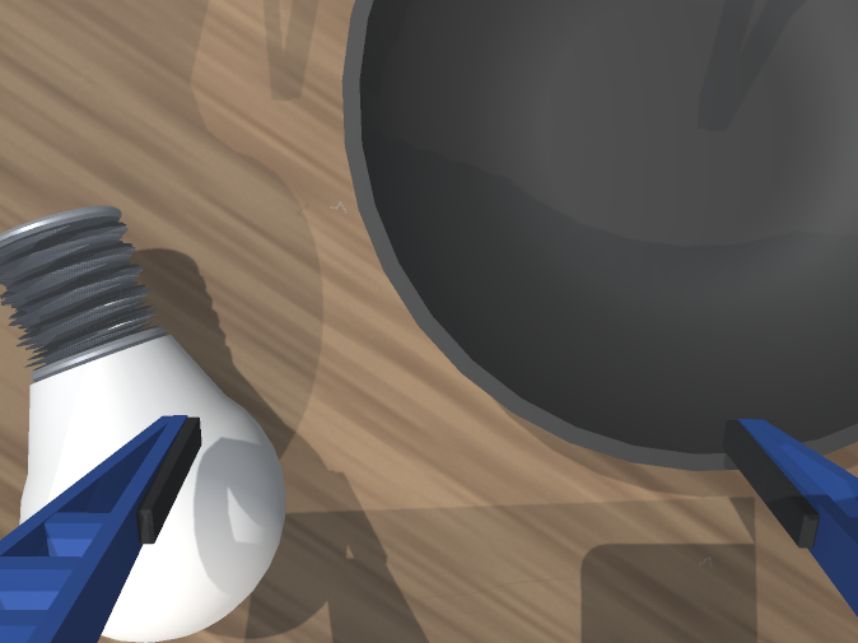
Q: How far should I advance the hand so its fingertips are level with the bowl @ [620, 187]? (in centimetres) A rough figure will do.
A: ~5 cm.
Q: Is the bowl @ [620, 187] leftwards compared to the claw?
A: No.
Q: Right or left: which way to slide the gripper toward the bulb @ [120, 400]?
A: Left.
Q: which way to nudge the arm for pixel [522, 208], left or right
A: Right.
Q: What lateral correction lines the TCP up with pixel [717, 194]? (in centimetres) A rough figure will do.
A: 6 cm right.
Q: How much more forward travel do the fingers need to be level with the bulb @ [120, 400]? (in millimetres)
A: ~11 mm.
